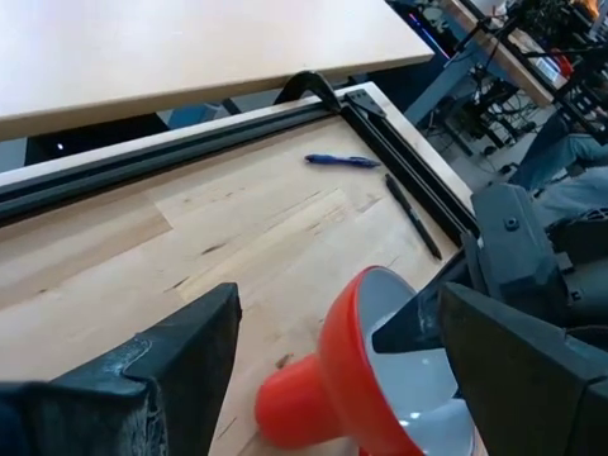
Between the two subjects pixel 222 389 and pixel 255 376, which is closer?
pixel 222 389

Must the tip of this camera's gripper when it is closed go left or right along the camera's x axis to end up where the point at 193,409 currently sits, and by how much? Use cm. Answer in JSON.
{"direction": "left", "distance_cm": 3.1}

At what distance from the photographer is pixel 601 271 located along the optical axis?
185 millimetres

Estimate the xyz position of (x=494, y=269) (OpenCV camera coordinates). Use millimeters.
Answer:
(72, 16, 155)

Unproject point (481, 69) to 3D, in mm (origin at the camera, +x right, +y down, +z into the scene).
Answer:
(837, -747, 1920)

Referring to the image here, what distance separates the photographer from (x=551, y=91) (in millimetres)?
1808

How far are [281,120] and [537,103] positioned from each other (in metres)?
1.707

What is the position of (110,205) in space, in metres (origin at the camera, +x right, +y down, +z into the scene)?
(-0.160, -0.018, 0.341)

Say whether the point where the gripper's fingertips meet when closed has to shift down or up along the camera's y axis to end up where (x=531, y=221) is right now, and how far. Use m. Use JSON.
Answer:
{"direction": "up", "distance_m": 0.023}

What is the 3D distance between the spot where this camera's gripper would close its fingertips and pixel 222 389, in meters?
0.038

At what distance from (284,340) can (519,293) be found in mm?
243

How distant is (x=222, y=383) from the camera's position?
0.091 metres

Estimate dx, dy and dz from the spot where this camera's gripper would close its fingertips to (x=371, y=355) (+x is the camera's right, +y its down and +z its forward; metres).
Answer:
(0.027, 0.050, 0.116)

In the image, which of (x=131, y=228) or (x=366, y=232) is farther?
(x=366, y=232)

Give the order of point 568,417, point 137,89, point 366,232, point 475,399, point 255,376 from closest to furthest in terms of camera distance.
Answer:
point 568,417 → point 475,399 → point 255,376 → point 137,89 → point 366,232

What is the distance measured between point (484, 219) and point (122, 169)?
11.84 inches

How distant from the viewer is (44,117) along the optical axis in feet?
1.126

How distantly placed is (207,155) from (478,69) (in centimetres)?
190.2

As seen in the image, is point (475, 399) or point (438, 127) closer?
point (475, 399)

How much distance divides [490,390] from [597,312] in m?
0.132

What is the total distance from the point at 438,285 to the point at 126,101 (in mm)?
343

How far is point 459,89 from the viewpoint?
7.153 feet

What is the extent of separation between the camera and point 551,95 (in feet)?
5.889

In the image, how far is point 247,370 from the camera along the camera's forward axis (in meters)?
0.325

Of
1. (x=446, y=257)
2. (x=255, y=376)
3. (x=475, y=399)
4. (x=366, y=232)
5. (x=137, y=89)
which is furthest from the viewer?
(x=446, y=257)

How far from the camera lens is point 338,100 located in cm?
59.9

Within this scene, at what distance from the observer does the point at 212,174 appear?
0.422 metres
